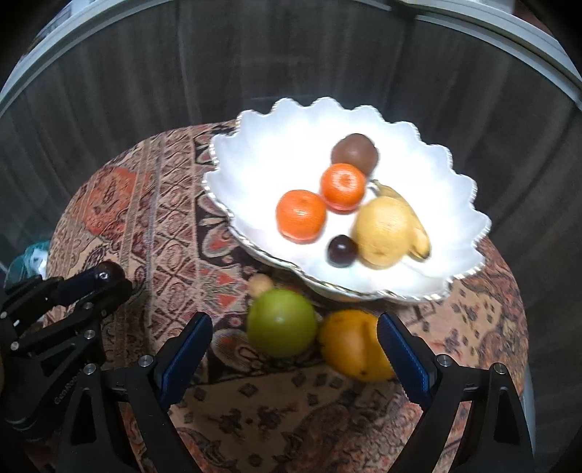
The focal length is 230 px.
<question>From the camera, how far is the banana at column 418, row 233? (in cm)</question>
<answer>18</answer>
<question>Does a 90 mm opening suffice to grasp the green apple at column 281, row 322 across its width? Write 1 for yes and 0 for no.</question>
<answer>1</answer>
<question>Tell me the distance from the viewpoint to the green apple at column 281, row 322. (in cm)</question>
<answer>13</answer>
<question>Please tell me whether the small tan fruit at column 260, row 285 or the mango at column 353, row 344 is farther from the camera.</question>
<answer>small tan fruit</answer>
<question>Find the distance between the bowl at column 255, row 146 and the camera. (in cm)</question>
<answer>23</answer>
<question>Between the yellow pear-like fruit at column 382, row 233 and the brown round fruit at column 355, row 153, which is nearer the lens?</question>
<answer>yellow pear-like fruit</answer>
